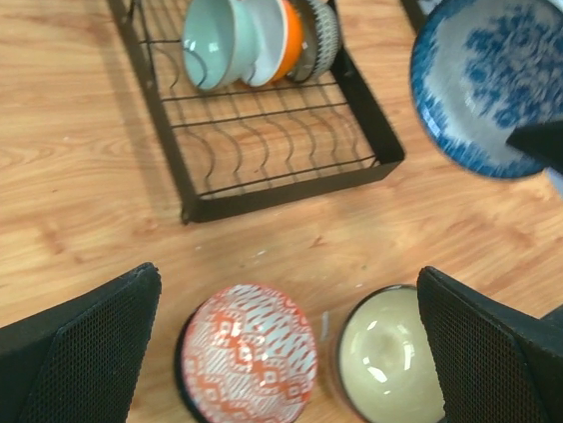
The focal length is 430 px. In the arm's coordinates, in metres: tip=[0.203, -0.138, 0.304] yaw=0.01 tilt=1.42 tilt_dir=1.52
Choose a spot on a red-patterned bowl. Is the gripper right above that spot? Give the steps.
Red-patterned bowl: at (248, 347)
Where the gripper would land: (187, 374)
Gap right in the picture ~ 0.058 m
Gap up in the picture ~ 0.037 m
Picture right, in the arm's axes = (cos(yaw), sin(yaw)) = (cos(0.01), sin(0.01)) = (1.000, 0.010)
Picture up, in the arm's axes = (-sin(yaw), cos(yaw)) = (-0.010, 1.000)
Move = gap right * picture right + gap up * picture up = 0.058 * (1.000, 0.010) + 0.037 * (-0.010, 1.000) = (0.058, 0.038) m
Target = tip + move = (0.203, -0.138) + (0.058, 0.038) = (0.261, -0.100) m
Length of the move = sqrt(0.058**2 + 0.038**2) = 0.069 m
Lined up (within 0.02 m)? 0.069 >= 0.02, so no
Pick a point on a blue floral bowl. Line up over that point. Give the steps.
Blue floral bowl: at (503, 57)
Where the gripper would land: (187, 374)
Gap right in the picture ~ 0.139 m
Gap up in the picture ~ 0.166 m
Picture right, in the arm's axes = (cos(yaw), sin(yaw)) = (cos(0.01), sin(0.01)) = (1.000, 0.010)
Picture up, in the arm's axes = (-sin(yaw), cos(yaw)) = (-0.010, 1.000)
Move = gap right * picture right + gap up * picture up = 0.139 * (1.000, 0.010) + 0.166 * (-0.010, 1.000) = (0.137, 0.167) m
Target = tip + move = (0.203, -0.138) + (0.137, 0.167) = (0.340, 0.029) m
Length of the move = sqrt(0.137**2 + 0.167**2) = 0.216 m
Lined up to begin with (within 0.02 m)? 0.216 >= 0.02, so no
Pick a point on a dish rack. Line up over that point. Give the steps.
Dish rack: at (280, 143)
Where the gripper would land: (187, 374)
Gap right in the picture ~ 0.092 m
Gap up in the picture ~ 0.311 m
Picture right, in the arm's axes = (cos(yaw), sin(yaw)) = (cos(0.01), sin(0.01)) = (1.000, 0.010)
Picture up, in the arm's axes = (-sin(yaw), cos(yaw)) = (-0.010, 1.000)
Move = gap right * picture right + gap up * picture up = 0.092 * (1.000, 0.010) + 0.311 * (-0.010, 1.000) = (0.089, 0.312) m
Target = tip + move = (0.203, -0.138) + (0.089, 0.312) = (0.292, 0.174) m
Length of the move = sqrt(0.089**2 + 0.312**2) = 0.324 m
Lined up to begin with (within 0.02 m)? 0.324 >= 0.02, so no
